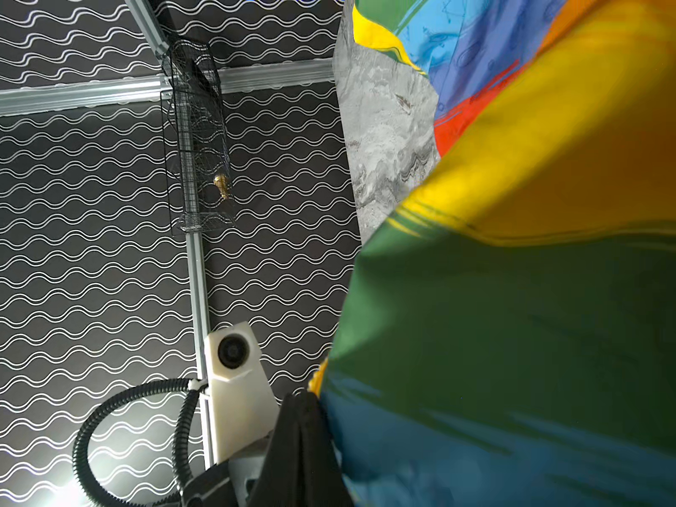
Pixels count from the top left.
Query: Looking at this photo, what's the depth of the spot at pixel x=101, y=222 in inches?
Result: I'd estimate 23.6 in.
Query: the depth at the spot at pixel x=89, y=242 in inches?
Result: Maybe 23.2 in.
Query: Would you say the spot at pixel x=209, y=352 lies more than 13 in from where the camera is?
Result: No.
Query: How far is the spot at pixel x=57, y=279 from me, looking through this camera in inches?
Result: The camera is 22.2 in from the spot at pixel x=57, y=279.
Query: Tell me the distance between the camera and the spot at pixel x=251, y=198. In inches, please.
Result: About 26.9 in from the camera.
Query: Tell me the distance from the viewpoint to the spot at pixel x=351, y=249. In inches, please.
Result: 28.2 in from the camera.
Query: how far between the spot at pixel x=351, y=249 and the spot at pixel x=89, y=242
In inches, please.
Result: The distance is about 24.5 in.
